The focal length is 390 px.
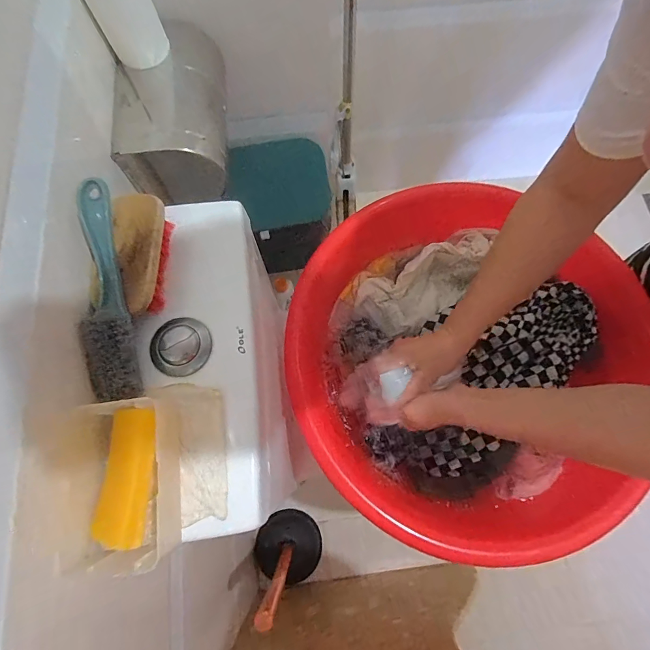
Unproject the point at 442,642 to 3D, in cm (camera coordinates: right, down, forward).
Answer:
(18.4, 49.6, 60.2)

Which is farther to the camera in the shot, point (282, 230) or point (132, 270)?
point (282, 230)

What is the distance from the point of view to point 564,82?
1.046 meters

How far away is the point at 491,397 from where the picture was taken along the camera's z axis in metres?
0.433

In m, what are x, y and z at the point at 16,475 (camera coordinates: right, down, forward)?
(-0.214, 0.104, 0.268)

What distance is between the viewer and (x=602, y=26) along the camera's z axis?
0.931 m

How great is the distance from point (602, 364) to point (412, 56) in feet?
2.556

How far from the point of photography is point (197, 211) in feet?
1.428

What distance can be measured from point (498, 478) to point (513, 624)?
980 millimetres

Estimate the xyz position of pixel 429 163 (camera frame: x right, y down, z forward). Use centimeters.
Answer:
(33.2, -51.5, 123.0)

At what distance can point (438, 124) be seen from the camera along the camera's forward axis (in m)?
1.094

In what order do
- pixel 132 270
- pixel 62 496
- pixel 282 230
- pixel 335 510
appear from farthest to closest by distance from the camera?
pixel 335 510 > pixel 282 230 > pixel 132 270 > pixel 62 496

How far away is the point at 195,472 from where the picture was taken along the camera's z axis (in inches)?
13.39

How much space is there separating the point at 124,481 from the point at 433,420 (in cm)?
32.5

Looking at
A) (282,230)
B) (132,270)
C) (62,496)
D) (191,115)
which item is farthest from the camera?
(282,230)

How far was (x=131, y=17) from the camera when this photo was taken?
0.433m

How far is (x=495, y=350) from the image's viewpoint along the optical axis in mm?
567

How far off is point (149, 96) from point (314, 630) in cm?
86.9

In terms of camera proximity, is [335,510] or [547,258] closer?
[547,258]

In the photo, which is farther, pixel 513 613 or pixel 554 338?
pixel 513 613

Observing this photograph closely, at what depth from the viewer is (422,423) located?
468mm

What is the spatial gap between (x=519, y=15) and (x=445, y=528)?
3.473ft

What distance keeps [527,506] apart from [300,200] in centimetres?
61.2
